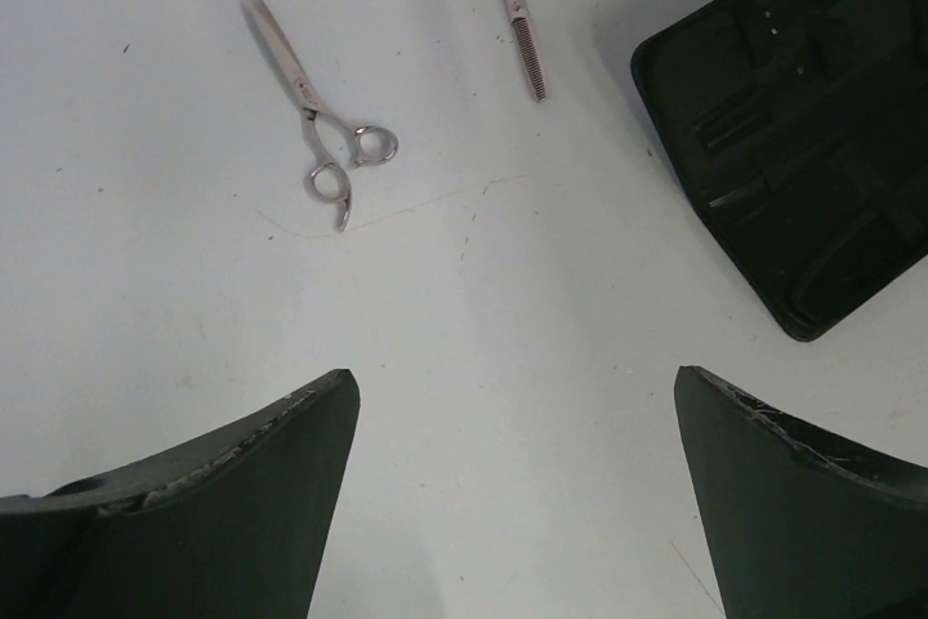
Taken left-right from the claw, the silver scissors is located 9 cm left.
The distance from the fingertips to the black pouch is 33 cm.
